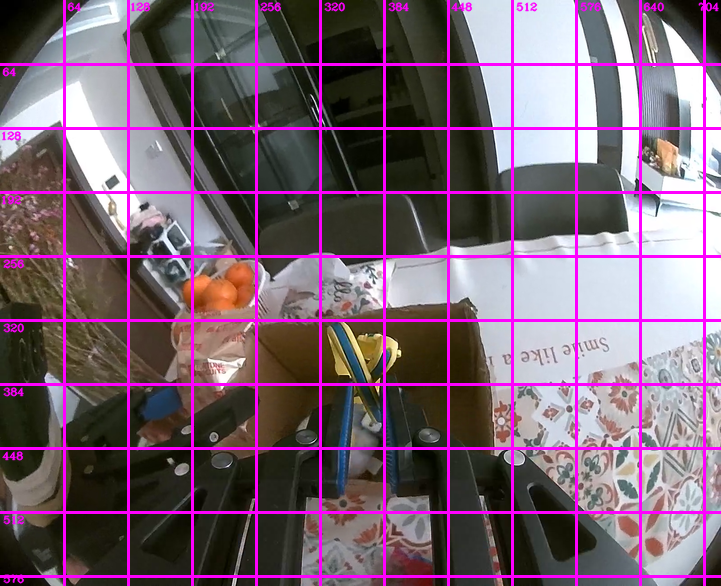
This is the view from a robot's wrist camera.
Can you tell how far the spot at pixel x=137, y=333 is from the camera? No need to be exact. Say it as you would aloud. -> One hundred forty-four centimetres.
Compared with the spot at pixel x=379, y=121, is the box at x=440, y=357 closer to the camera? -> Yes.
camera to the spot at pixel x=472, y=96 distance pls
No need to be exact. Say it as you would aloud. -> Eighty-six centimetres.
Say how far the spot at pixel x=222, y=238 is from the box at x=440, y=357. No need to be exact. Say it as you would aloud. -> One hundred sixty-eight centimetres.
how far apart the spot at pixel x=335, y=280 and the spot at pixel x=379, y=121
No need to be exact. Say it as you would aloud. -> Two hundred eighty-two centimetres.
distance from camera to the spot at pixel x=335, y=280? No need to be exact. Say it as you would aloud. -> Forty-four centimetres.
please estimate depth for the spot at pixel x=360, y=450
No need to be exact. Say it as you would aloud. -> Twenty-six centimetres.
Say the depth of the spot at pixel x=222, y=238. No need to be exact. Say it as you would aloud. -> One hundred fifty-five centimetres.
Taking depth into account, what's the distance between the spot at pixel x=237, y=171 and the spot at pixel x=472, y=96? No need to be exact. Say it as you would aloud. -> One hundred twenty-nine centimetres.
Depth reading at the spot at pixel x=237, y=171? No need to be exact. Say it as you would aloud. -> One hundred thirty-three centimetres.
